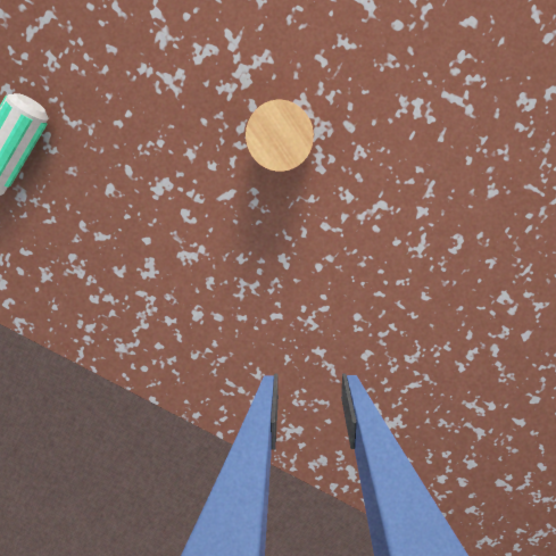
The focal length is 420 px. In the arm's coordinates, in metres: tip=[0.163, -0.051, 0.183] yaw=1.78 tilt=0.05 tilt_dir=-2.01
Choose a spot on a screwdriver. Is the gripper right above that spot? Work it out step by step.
Screwdriver: pixel (8, 143)
Where the gripper would land: (309, 278)
Error right in the picture ~ -0.165 m
Error up in the picture ~ 0.081 m
Picture right, in the arm's axes = (cos(yaw), sin(yaw)) = (cos(1.78), sin(1.78)) = (-0.208, 0.978)
Picture up, in the arm's axes = (-sin(yaw), cos(yaw)) = (-0.978, -0.208)
Move = error right * picture right + error up * picture up = -0.165 * (-0.208, 0.978) + 0.081 * (-0.978, -0.208) = (-0.045, -0.178) m
Goal = tip + move = (0.163, -0.051) + (-0.045, -0.178) = (0.118, -0.229) m
Length of the move = sqrt((-0.045)**2 + (-0.178)**2) = 0.184 m
Lined up (within 0.02 m)? 0.184 >= 0.02, so no
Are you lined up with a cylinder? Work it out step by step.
Cylinder: pixel (279, 135)
Where the gripper would land: (309, 278)
Error right in the picture ~ -0.017 m
Error up in the picture ~ 0.085 m
Picture right, in the arm's axes = (cos(yaw), sin(yaw)) = (cos(1.78), sin(1.78)) = (-0.208, 0.978)
Picture up, in the arm's axes = (-sin(yaw), cos(yaw)) = (-0.978, -0.208)
Move = error right * picture right + error up * picture up = -0.017 * (-0.208, 0.978) + 0.085 * (-0.978, -0.208) = (-0.080, -0.034) m
Goal = tip + move = (0.163, -0.051) + (-0.080, -0.034) = (0.083, -0.085) m
Length of the move = sqrt((-0.080)**2 + (-0.034)**2) = 0.087 m
Lined up (within 0.02 m)? 0.087 >= 0.02, so no
